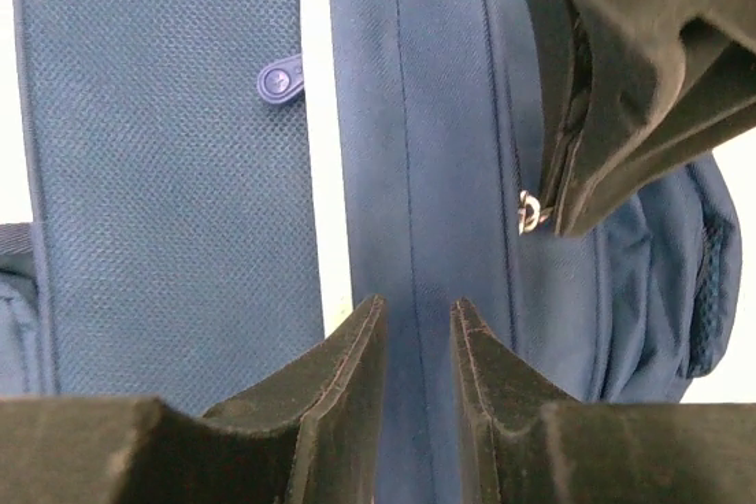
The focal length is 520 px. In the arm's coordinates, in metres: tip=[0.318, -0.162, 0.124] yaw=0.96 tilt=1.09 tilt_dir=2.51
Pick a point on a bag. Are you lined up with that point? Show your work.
Bag: at (184, 262)
Where the gripper would land if lowered straight down: (418, 324)
Offset right in the picture ≈ -0.071 m
Offset up in the picture ≈ 0.018 m
Picture right, in the arm's axes = (cos(yaw), sin(yaw)) = (cos(0.96), sin(0.96)) = (0.574, 0.819)
Picture up, in the arm's axes = (-sin(yaw), cos(yaw)) = (-0.819, 0.574)
Move = offset right * picture right + offset up * picture up = -0.071 * (0.574, 0.819) + 0.018 * (-0.819, 0.574) = (-0.055, -0.048) m
New position = tip + move = (0.318, -0.162) + (-0.055, -0.048) = (0.263, -0.210) m
Distance to move = sqrt((-0.055)^2 + (-0.048)^2) = 0.073 m
Lined up (within 0.02 m)? 0.073 >= 0.02, so no
